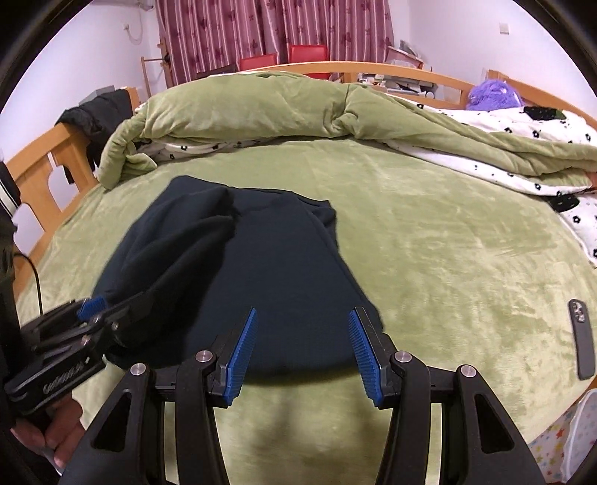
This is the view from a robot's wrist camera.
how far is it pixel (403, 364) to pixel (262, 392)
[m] 0.163 metres
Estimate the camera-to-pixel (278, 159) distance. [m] 0.533 metres
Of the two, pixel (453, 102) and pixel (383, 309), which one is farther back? pixel (453, 102)
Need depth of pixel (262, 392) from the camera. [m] 0.185 metres
